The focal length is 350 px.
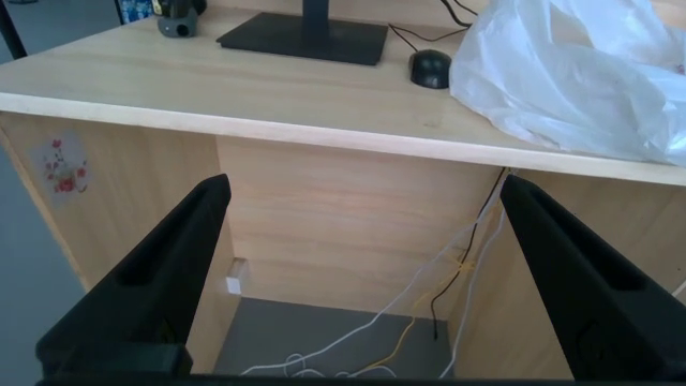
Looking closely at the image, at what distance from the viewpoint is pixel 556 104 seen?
292 mm

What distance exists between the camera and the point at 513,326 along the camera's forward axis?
71.9cm

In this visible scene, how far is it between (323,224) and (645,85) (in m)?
0.75

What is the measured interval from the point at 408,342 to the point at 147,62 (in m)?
0.96

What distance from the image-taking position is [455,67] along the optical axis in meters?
0.37

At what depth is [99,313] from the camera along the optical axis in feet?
0.23

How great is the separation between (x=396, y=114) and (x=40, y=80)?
1.162 feet

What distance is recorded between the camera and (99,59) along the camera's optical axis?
1.327ft

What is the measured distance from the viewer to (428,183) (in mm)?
820

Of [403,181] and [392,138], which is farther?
[403,181]

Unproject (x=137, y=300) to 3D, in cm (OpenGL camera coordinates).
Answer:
(-4.3, -2.1, -7.6)

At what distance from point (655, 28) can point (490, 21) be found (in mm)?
233

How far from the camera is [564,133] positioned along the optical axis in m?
0.30

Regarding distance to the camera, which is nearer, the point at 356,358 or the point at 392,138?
the point at 392,138

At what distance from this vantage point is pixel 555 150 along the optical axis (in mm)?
300

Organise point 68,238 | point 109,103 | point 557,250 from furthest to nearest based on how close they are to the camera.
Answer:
point 68,238
point 109,103
point 557,250

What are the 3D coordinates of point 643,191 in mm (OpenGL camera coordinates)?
(400, 15, -451)

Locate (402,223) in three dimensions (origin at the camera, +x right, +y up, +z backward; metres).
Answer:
(0.166, -0.054, -0.897)

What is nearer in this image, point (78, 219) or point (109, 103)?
point (109, 103)

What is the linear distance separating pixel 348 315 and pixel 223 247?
17.12 inches

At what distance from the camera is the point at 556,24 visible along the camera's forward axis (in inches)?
16.86

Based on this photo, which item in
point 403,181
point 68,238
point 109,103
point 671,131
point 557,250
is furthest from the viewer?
point 403,181

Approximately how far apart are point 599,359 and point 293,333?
1056mm
